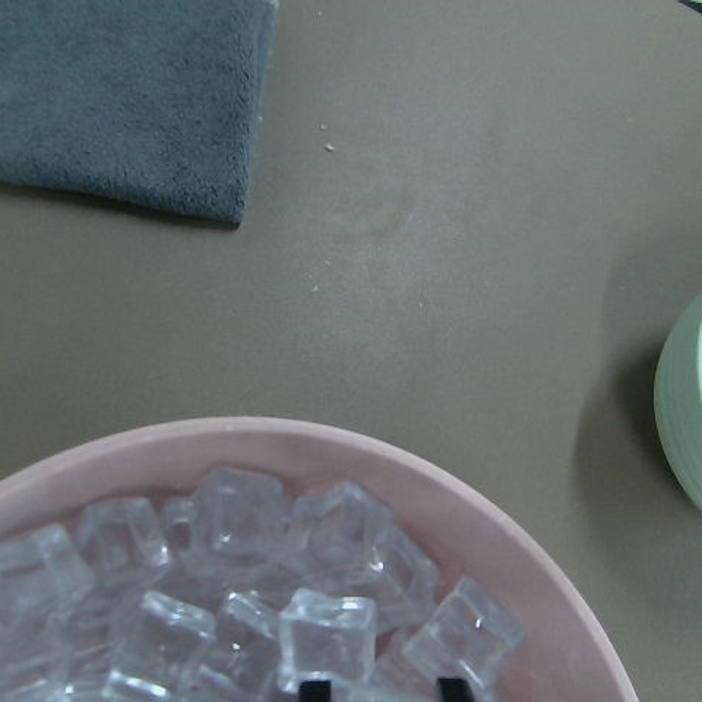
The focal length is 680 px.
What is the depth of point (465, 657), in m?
0.185
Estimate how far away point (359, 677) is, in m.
0.178
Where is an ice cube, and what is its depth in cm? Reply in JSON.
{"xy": [165, 635], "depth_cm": 17.4}
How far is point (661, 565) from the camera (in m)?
0.284
